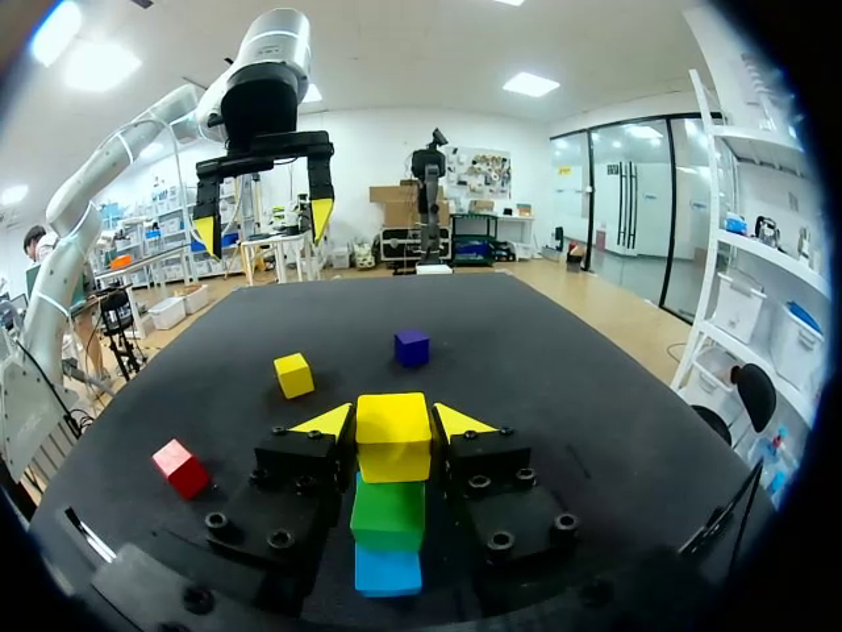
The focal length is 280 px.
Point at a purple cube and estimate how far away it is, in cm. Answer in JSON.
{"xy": [411, 342], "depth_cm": 29.2}
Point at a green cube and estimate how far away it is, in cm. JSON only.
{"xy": [387, 516], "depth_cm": 8.9}
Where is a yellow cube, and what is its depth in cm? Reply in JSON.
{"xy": [294, 374], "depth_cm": 24.6}
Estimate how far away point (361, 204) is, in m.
3.99
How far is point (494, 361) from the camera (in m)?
0.30
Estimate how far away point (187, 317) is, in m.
2.32
